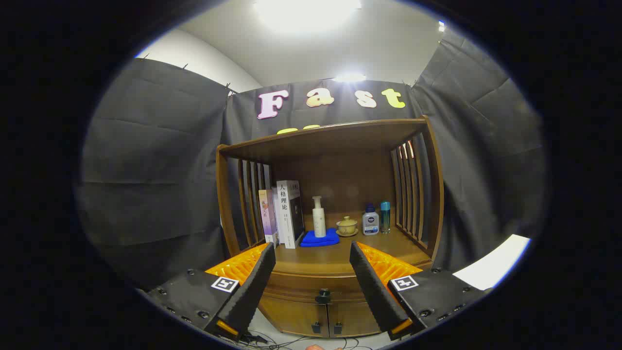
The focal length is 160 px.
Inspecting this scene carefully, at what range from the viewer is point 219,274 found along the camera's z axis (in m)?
0.073

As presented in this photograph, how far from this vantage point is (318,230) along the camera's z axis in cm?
55.8

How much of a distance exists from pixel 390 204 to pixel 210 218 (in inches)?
39.99

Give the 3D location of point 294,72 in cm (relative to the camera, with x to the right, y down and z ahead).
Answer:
(-42.5, -257.5, 250.6)

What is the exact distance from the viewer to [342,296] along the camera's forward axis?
30.3 centimetres

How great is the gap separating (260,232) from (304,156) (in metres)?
0.372

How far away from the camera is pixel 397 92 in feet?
4.151

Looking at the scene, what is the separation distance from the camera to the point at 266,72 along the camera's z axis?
2.423 m

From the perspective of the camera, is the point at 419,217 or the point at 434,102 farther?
the point at 434,102

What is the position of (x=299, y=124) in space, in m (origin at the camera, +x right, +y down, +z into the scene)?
(-0.127, -0.546, 1.239)

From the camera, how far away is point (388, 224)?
532 mm

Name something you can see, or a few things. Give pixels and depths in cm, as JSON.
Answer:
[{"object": "dark knob", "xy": [323, 294], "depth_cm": 29.4}, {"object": "countertop", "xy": [331, 259], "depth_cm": 39.4}, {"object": "small white bottle", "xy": [371, 221], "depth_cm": 53.9}, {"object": "blue cloth", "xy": [320, 239], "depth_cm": 50.8}, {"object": "wooden cabinet", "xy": [331, 146], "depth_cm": 48.4}, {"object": "white pump bottle", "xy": [318, 217], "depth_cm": 56.4}]

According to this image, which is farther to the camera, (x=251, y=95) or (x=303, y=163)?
(x=251, y=95)

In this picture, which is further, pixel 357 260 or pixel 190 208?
pixel 190 208

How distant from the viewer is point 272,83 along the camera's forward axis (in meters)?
2.837

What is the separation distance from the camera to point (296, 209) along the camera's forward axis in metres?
0.565

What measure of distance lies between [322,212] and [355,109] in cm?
114.6

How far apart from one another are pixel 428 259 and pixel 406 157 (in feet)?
1.237
